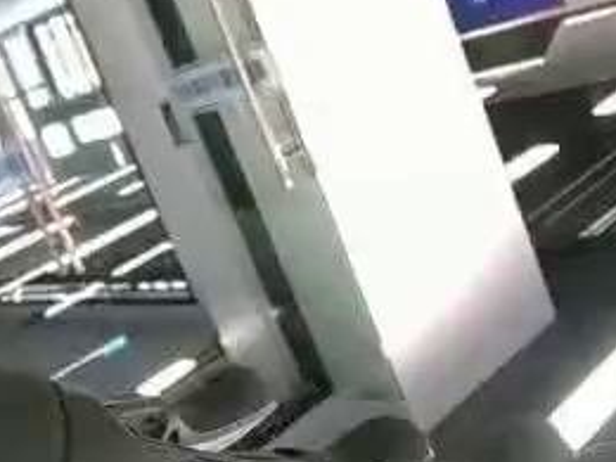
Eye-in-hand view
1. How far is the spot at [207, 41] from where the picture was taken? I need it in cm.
354.4
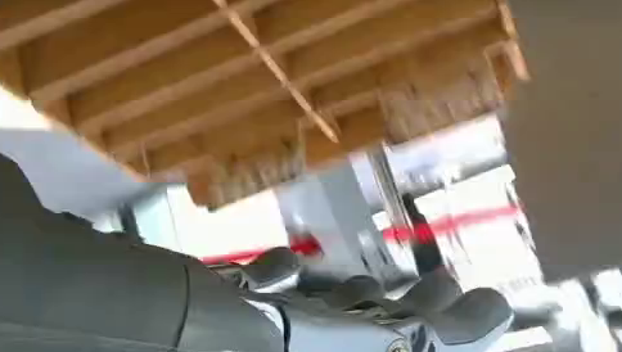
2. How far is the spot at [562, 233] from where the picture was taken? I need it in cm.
36.2
